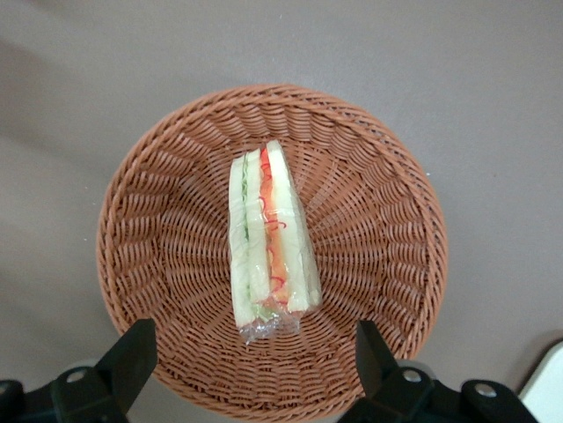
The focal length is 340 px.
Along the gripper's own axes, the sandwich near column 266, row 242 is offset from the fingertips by 0.1cm to the right, 2.3cm up and 7.0cm forward.
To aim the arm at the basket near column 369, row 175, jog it 8.8cm to the right and 6.4cm up.
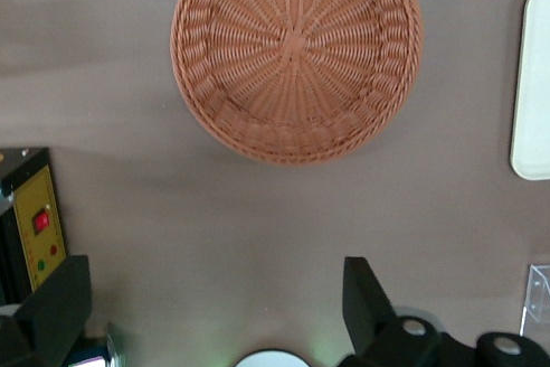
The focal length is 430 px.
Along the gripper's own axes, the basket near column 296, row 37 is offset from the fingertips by 7.0cm to the right, 9.6cm up and 40.1cm forward.
